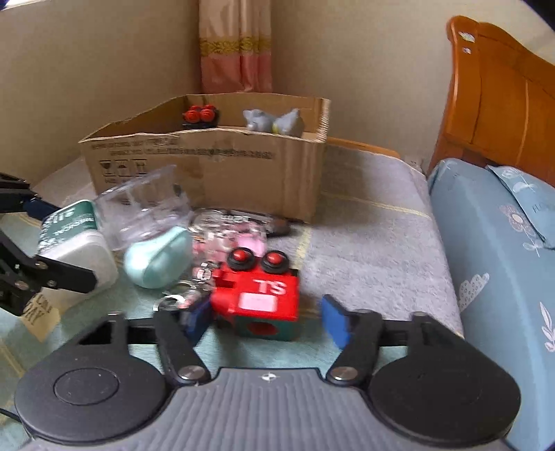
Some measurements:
- I'd like the distance from the camera to the spot at pixel (x=136, y=92). Measure in inches. Tell me briefly.
- Approximately 20.8 inches.
- Determine whether the red block at (x=260, y=295) is positioned farther from the camera than the spot at pixel (x=165, y=352).
- Yes
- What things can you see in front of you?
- I can see a table with an open box, a shiny red block-like object, a pile of assorted small items, some black parts in the foreground, and a bed behind it.
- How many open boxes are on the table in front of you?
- There is one open box on the table.
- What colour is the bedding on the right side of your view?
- The bedding is blue.
